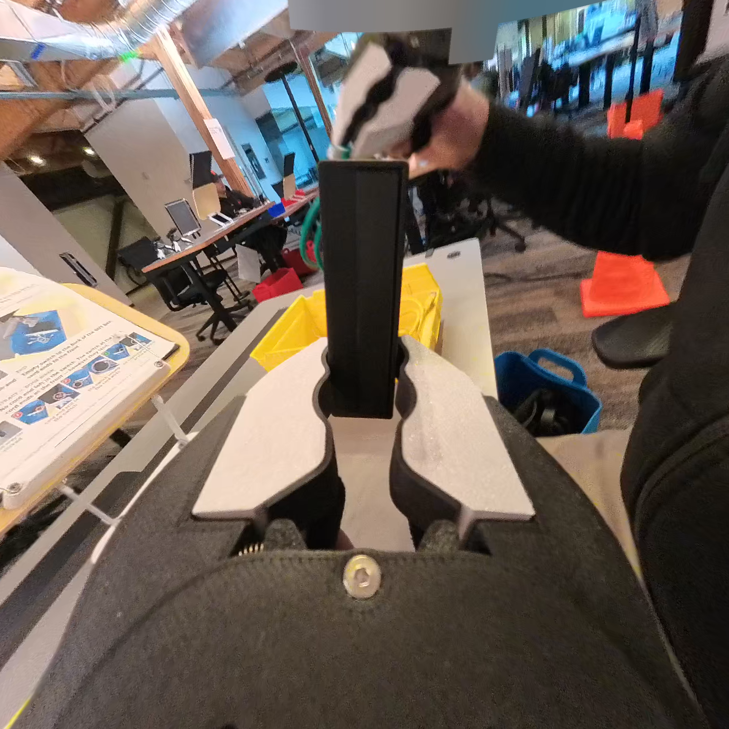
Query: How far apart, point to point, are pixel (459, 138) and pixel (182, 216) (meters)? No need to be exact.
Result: Looks like 3.75 meters.
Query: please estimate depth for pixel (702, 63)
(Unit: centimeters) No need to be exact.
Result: 39 centimeters.
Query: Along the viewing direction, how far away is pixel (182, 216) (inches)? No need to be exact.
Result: About 126 inches.
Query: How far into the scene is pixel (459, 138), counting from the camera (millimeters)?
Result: Somewhere near 302 millimeters.
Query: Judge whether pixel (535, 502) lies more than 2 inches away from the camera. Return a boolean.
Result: true
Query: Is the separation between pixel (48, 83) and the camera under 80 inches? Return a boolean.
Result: false
